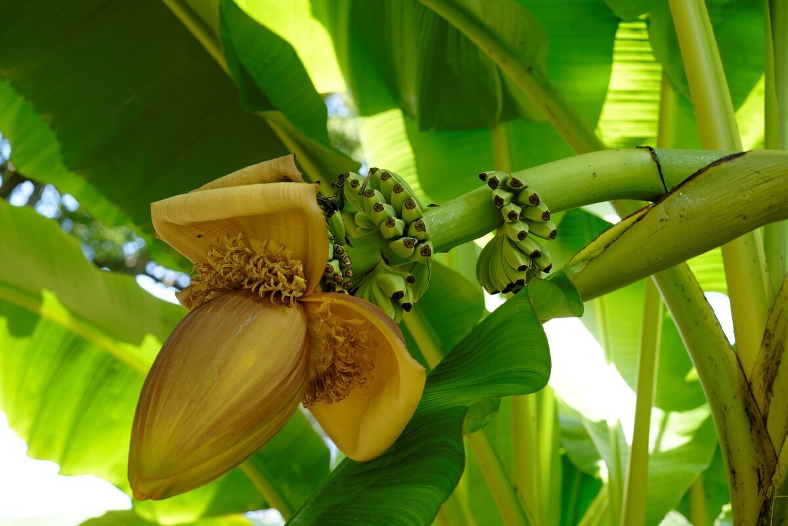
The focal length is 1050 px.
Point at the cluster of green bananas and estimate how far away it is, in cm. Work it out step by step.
Position in the image: (515, 237)
Opposite edges: (509, 292), (520, 180)
Size in pixels = sqrt((520 - 509)^2 + (292 - 180)^2) = 113 px
Actual size ≈ 9.0 cm
Distance = focal length * actual size / size in pixels = 1050 * 9.0 / 113 = 83.6 cm
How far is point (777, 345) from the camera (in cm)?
100.2
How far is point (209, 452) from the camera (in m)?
0.743
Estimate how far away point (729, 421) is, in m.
1.030
